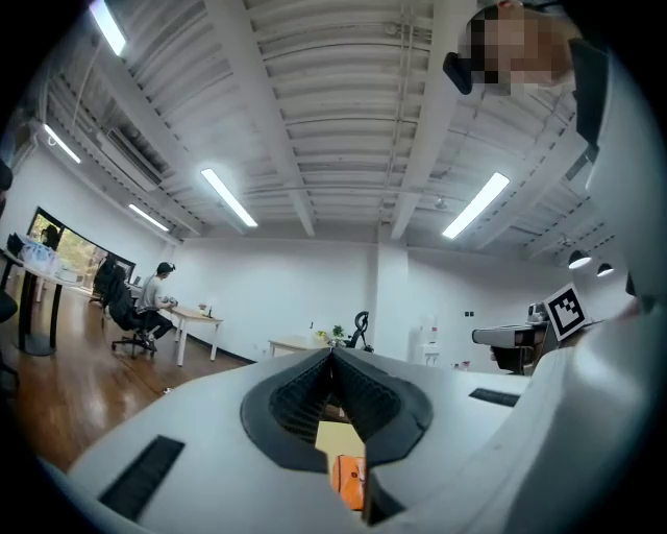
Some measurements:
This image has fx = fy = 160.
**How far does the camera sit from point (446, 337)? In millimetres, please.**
2393 mm or so.

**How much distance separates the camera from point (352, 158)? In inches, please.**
68.8 in.

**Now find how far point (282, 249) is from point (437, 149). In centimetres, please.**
Roughly 299.2 cm in a straight line.

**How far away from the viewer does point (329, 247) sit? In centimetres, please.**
Point (329, 247) sits about 309.8 cm away.

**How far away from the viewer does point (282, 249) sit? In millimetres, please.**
Close to 3199 mm.

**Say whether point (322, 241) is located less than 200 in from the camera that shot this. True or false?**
True.

